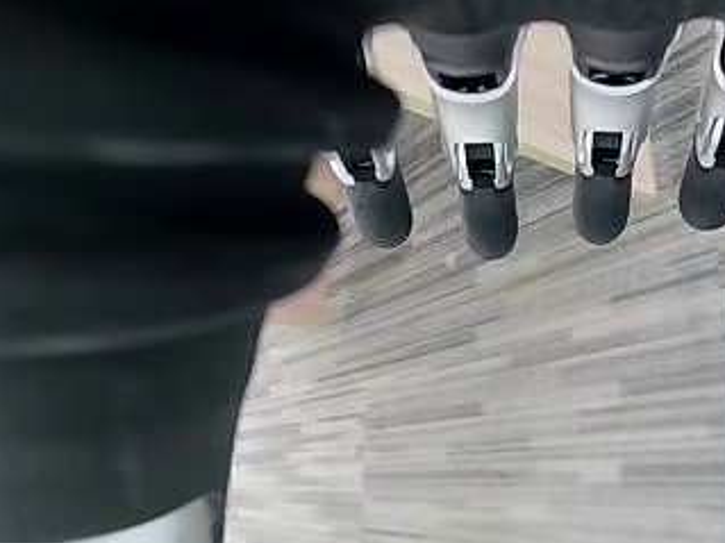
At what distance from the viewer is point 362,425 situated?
1.419 m

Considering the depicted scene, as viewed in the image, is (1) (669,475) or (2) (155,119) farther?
(1) (669,475)

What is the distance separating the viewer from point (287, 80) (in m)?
0.064

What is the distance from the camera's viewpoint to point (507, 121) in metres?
0.143

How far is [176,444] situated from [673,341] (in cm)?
80.7

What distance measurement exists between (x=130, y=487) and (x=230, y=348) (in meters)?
0.016

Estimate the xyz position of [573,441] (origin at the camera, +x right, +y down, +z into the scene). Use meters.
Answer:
(0.275, 0.220, 0.893)

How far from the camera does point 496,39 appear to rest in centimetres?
10.7

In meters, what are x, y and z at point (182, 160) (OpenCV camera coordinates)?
(-0.013, -0.008, 0.060)

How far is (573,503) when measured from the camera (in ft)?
2.862

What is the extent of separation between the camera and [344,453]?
147.8 centimetres

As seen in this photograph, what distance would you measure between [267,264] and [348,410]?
4.732 feet

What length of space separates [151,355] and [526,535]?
977 mm

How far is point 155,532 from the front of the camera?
0.241ft

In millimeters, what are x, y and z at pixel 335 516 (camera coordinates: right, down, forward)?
(-61, 515, 1474)

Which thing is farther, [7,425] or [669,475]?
[669,475]

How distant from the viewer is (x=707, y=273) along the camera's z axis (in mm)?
758

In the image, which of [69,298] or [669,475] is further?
[669,475]

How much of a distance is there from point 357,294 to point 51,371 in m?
1.457

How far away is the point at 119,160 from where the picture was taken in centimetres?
5.7
